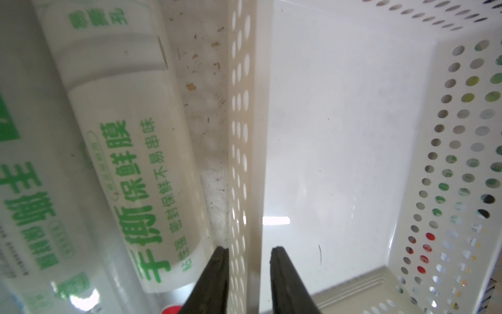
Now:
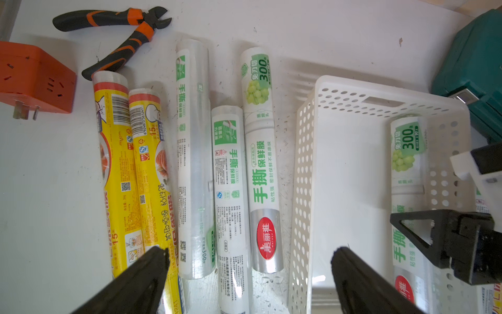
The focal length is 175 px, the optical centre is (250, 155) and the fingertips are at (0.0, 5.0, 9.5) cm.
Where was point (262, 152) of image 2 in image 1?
[127, 158]
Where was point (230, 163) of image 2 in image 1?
[16, 214]
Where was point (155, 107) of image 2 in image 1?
out of view
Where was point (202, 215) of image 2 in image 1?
out of view
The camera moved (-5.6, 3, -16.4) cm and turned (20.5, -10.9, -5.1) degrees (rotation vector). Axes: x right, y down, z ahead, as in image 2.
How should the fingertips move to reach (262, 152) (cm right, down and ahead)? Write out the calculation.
Match in image 1: (127, 158)
Lens distortion: small
Corrected for the turn = (127, 158) rotated by (-20.5, 10.9, 5.1) degrees = (164, 211)
Disparity in x = 164 − 262 = -98 px
Pixels from centre = 164 − 250 = -86 px
Depth = (focal length × move right − pixels from centre × move ahead) / disparity = (175 × (-5.6) − (-86) × (-16.4)) / (-98) = (-980 − 1410.4) / (-98) = -2390.4 / (-98) = 24.4 cm
Right of the camera = (x − centre x) × depth / focal length = (262 − 250) × 24.4 / 175 = 1.7 cm
Down from the camera = (y − centre y) × depth / focal length = (152 − 155) × 24.4 / 175 = -0.4 cm
Offset = (right, down, depth) − fingertips = (1.7, -0.4, 24.4) − (0.0, 5.0, 9.5) = (1.7, -5.4, 14.9) cm
Is that point where the fingertips would close? no
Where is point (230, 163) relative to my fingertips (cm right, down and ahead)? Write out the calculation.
Match in image 1: (16, 214)
Lens distortion: small
Corrected for the turn = (16, 214) rotated by (-20.5, 10.9, 5.1) degrees = (58, 253)
Disparity in x = 58 − 230 = -172 px
Pixels from centre = 58 − 250 = -192 px
Depth = (focal length × move right − pixels from centre × move ahead) / disparity = (175 × (-5.6) − (-192) × (-16.4)) / (-172) = (-980 − 3148.8) / (-172) = -4128.8 / (-172) = 24.0 cm
Right of the camera = (x − centre x) × depth / focal length = (230 − 250) × 24.0 / 175 = -2.7 cm
Down from the camera = (y − centre y) × depth / focal length = (163 − 155) × 24.0 / 175 = 1.1 cm
Offset = (right, down, depth) − fingertips = (-2.7, 1.1, 24.0) − (0.0, 5.0, 9.5) = (-2.7, -3.9, 14.5) cm
Is that point where the fingertips would close? no
